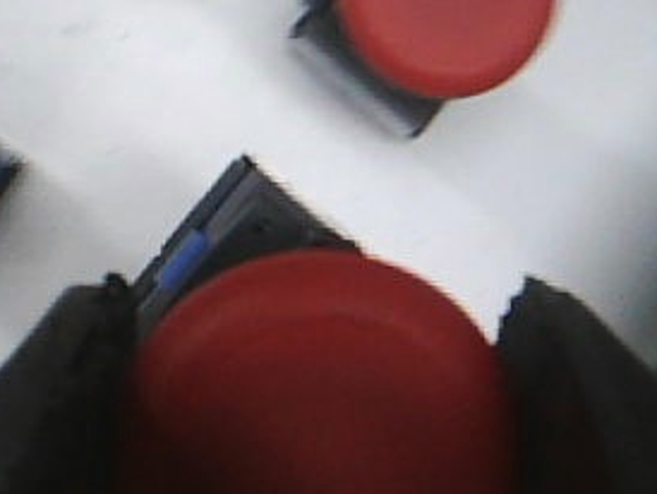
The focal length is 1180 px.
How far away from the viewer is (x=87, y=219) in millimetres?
267

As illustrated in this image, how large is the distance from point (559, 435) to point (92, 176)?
7.43 inches

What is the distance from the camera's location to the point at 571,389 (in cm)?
9.4

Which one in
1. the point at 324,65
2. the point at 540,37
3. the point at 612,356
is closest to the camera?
the point at 612,356

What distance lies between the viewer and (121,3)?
0.27 metres

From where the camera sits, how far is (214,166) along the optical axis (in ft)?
0.89

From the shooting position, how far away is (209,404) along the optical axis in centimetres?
10.5

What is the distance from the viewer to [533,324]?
0.348 ft

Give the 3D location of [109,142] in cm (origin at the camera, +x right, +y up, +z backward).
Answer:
(-5.0, 2.4, -26.7)

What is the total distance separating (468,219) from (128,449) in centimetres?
18.4

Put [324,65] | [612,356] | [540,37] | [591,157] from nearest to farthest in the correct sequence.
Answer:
1. [612,356]
2. [540,37]
3. [324,65]
4. [591,157]

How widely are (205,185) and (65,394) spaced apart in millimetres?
182

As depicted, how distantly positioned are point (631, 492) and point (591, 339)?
2.4 centimetres

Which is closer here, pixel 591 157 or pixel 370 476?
pixel 370 476

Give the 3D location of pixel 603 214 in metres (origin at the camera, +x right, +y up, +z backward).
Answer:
(0.065, 0.008, -0.282)

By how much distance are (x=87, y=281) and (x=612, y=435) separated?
0.640 ft

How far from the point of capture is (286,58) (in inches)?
10.71

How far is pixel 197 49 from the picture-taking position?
0.27 m

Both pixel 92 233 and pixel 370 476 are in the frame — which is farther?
pixel 92 233

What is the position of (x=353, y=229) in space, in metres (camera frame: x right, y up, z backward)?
(0.006, 0.004, -0.275)

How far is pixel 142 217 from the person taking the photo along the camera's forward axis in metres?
0.27

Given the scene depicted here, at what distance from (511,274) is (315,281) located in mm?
177
